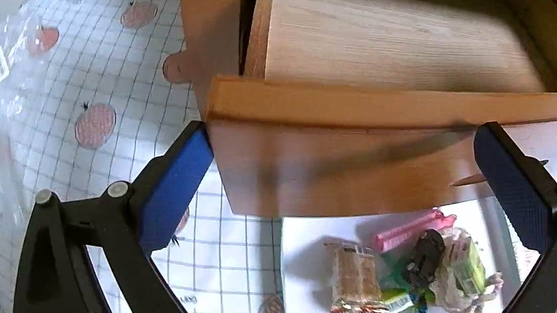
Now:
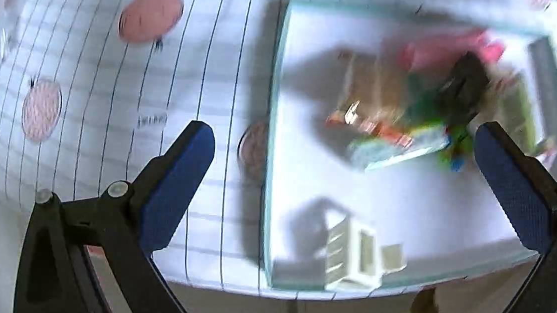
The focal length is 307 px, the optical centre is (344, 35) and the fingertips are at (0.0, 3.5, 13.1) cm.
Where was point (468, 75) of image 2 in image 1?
[428, 252]
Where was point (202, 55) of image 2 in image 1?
[215, 253]
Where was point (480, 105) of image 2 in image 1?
[438, 271]
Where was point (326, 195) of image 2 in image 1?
out of view
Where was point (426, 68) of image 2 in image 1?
[394, 249]
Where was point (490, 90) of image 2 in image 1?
[446, 256]
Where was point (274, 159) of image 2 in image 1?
out of view
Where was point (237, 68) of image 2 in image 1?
[246, 262]
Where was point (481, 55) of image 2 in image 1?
[438, 227]
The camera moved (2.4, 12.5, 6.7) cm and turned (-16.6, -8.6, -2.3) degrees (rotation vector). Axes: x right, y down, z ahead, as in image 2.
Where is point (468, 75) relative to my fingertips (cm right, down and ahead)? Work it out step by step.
In image 1: (428, 252)
Lens distortion: too large to triangulate
Depth ≈ 23.6 cm
Right of the camera ≈ 10.2 cm
Down from the camera ≈ 3.3 cm
Offset = (right, down, depth) − fingertips = (10.2, 3.3, 23.6) − (0.0, 3.5, 13.1) = (10.2, -0.2, 10.5) cm
If I closed now, would that point be between the fingertips? no
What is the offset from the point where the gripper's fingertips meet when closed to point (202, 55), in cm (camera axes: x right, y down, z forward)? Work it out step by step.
In image 1: (215, 253)
Lens distortion: too large to triangulate
Depth ≈ 25.2 cm
Right of the camera ≈ -12.6 cm
Down from the camera ≈ 1.8 cm
Offset = (right, down, depth) − fingertips = (-12.6, 1.8, 25.2) − (0.0, 3.5, 13.1) = (-12.6, -1.7, 12.1) cm
If I closed now, would that point be between the fingertips? no
